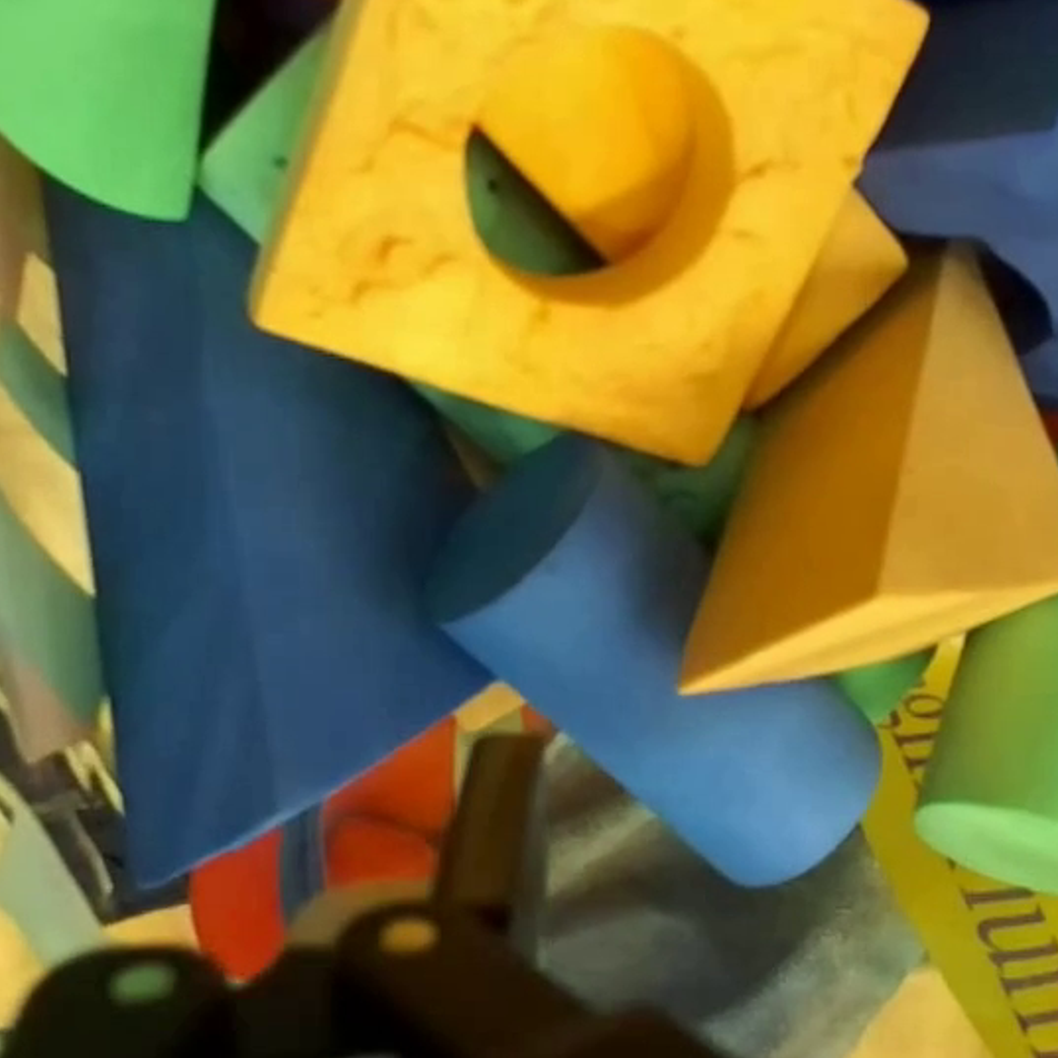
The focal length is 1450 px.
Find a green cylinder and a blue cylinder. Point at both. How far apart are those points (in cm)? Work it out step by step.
Green cylinder: at (1033, 806), depth ≈ 23.9 cm
Blue cylinder: at (568, 574), depth ≈ 21.5 cm
Gap in the image plane ≈ 8.4 cm
Depth gap = 23.9 - 21.5 = 2.4 cm
Straight-line distance = √(gap in the image plane² + depth gap²) = √(8.4² + 2.4²) = 8.7 cm
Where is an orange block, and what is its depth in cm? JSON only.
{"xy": [901, 534], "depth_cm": 20.2}
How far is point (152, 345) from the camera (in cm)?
22.5
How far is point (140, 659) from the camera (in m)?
0.219
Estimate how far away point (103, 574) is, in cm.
22.6
